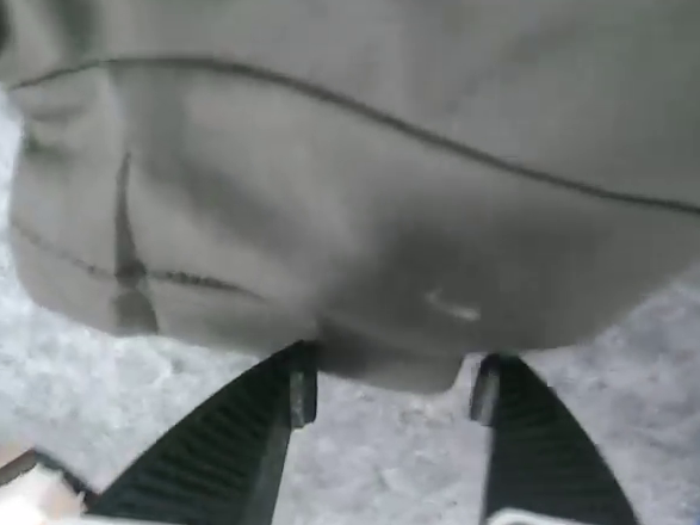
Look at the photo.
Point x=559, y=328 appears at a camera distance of 11.8cm.
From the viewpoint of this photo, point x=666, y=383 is 12.4cm away.
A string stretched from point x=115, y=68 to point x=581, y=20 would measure 8.4cm.
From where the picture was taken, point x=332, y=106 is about 10.1cm away.
